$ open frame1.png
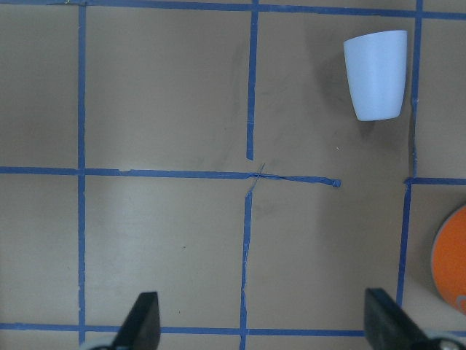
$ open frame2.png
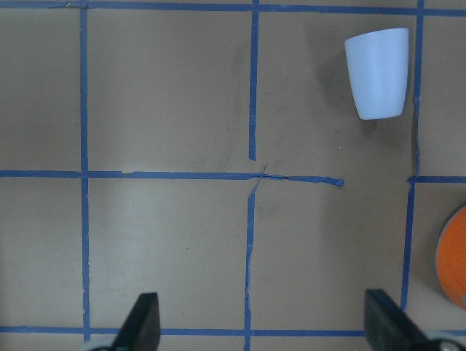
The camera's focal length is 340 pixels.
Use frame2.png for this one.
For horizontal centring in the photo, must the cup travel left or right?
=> left
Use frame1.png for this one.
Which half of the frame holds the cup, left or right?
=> right
